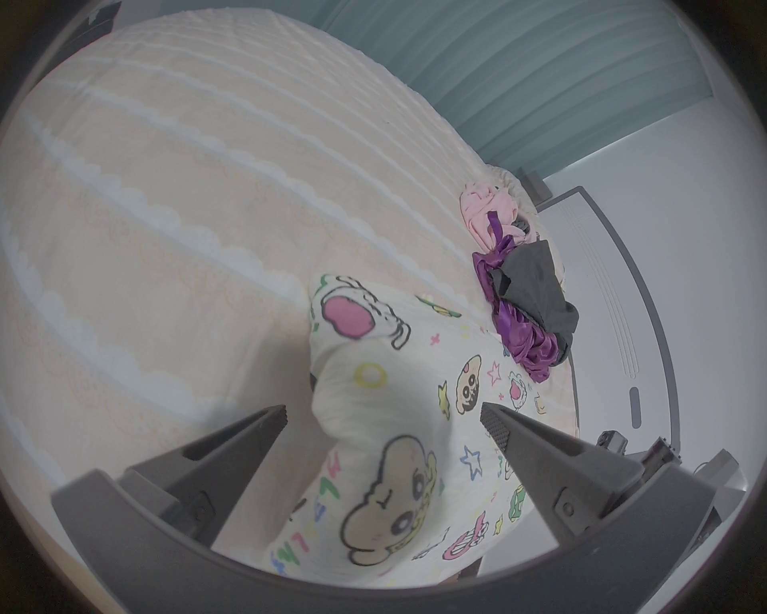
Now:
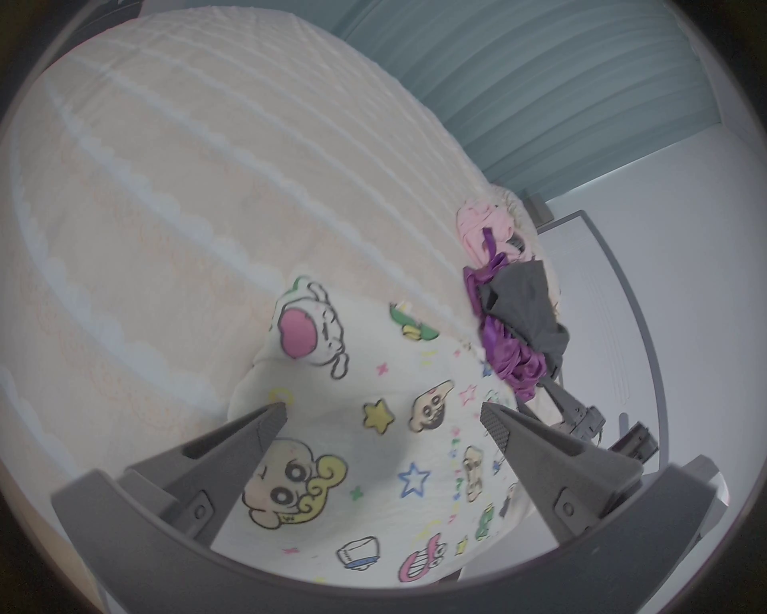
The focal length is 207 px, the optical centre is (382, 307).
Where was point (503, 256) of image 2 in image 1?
[510, 238]
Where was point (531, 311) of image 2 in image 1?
[541, 293]
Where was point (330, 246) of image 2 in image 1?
[344, 244]
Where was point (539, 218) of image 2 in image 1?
[538, 196]
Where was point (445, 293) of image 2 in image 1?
[458, 281]
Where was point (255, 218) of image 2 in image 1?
[264, 222]
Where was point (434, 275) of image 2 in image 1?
[446, 264]
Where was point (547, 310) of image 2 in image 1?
[556, 290]
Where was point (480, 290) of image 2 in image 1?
[491, 276]
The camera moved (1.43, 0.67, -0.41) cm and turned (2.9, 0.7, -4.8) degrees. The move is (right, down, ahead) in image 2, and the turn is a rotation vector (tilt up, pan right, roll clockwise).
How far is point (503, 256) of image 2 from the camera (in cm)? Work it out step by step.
Same point in image 1: (510, 238)
Lens distortion: too large to triangulate
Depth by eye: about 37.0 cm
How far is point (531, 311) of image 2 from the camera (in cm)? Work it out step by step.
Same point in image 1: (541, 293)
Lens distortion: too large to triangulate
Depth by eye: about 32.9 cm
